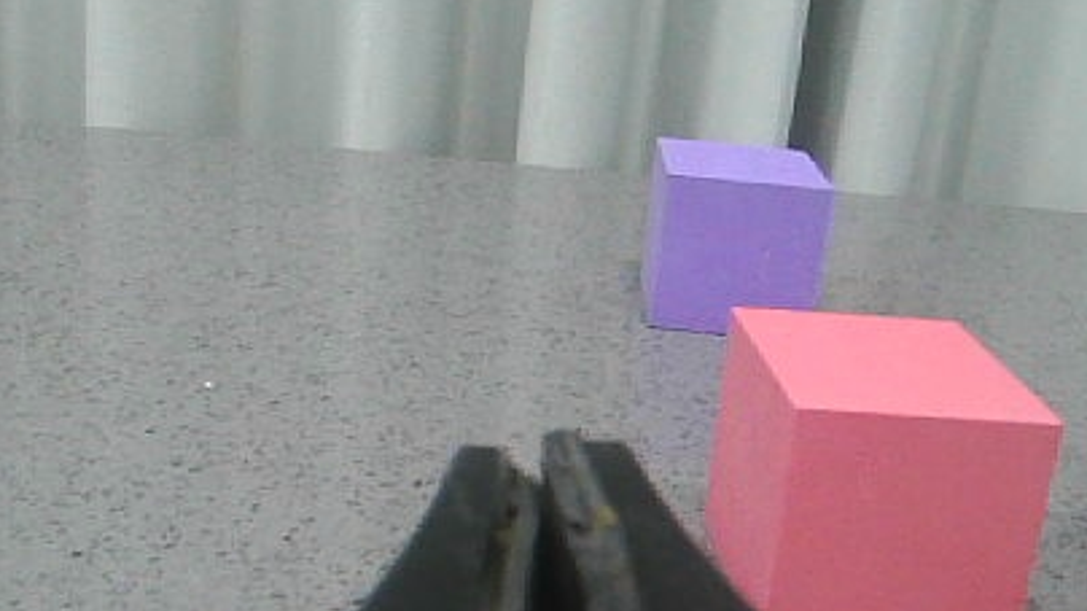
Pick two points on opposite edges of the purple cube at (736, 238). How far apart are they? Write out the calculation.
Real size ≈ 6.5 cm
Edges: (649, 232), (826, 246)
Size in the image = √((826 - 649)² + (246 - 232)²) = 178 px
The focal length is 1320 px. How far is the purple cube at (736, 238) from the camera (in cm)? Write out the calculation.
Distance = focal length · real size / size in the image = 1320 · 6.5 / 178 = 48.2 cm
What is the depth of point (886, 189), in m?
0.731
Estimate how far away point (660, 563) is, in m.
0.094
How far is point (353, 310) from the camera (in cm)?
47.6
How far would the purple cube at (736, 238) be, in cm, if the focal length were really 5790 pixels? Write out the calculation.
Distance = focal length · real size / size in the image = 5790 · 6.5 / 178 = 211.4 cm
